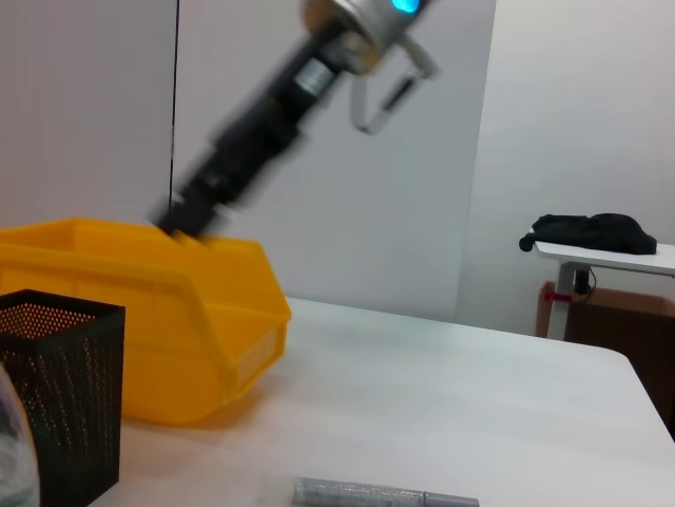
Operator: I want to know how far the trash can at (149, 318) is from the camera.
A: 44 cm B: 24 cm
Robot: A
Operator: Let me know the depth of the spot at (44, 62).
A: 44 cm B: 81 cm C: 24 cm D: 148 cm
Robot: B
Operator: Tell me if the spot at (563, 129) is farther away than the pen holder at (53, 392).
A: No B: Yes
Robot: B
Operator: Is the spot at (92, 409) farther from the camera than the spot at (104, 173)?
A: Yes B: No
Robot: B
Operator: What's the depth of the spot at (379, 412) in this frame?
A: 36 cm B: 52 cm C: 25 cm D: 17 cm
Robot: B
